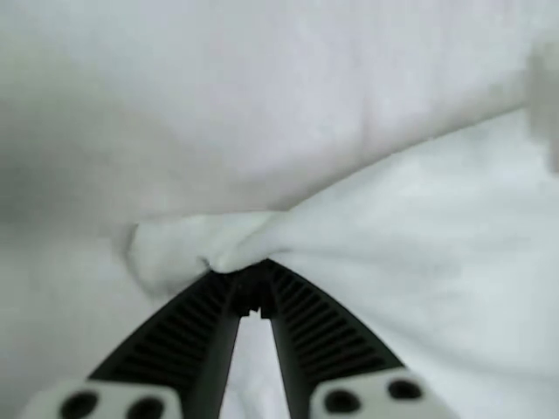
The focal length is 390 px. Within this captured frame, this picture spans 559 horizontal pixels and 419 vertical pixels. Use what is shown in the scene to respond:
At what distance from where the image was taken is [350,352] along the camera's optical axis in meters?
0.10

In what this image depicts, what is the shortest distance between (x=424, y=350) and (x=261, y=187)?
0.11 m

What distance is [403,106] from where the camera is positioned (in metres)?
0.10

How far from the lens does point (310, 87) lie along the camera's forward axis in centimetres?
9.7

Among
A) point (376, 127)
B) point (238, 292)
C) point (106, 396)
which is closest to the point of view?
point (106, 396)

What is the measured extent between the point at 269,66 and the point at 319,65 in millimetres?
12

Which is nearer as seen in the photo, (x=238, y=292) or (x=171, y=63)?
(x=171, y=63)

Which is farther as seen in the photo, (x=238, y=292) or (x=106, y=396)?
(x=238, y=292)

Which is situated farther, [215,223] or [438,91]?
[215,223]

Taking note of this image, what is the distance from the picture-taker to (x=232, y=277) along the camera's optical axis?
0.438 feet

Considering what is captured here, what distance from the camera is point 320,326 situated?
4.22 inches

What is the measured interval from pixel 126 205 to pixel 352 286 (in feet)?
0.28

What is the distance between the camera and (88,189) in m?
0.11

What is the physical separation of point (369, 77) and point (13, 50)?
0.08 m

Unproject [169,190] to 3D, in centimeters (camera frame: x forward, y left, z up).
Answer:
(11.4, 3.2, 0.6)

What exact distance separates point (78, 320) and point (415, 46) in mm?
133

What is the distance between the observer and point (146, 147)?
104mm

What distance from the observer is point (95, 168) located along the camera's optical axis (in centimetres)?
10.7

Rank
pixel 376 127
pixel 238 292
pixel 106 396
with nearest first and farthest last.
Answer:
1. pixel 106 396
2. pixel 376 127
3. pixel 238 292

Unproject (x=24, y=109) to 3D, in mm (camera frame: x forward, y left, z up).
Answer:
(97, 62, 25)

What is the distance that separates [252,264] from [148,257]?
36 millimetres

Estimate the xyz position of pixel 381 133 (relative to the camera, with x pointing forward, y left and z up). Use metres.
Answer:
(0.106, -0.027, 0.020)

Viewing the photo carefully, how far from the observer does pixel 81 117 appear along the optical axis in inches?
3.91
